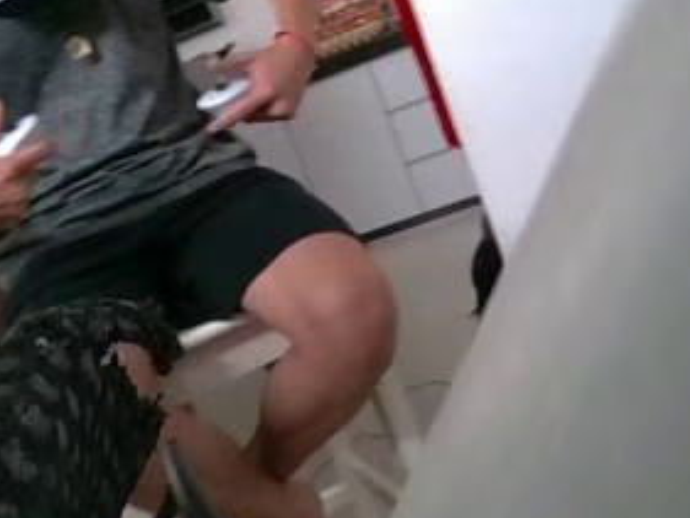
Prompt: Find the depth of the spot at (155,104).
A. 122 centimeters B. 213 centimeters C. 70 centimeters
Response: A

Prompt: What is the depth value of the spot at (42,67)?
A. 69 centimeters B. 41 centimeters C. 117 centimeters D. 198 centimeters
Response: C

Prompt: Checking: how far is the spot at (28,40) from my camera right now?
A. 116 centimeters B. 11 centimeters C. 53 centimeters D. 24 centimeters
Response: A

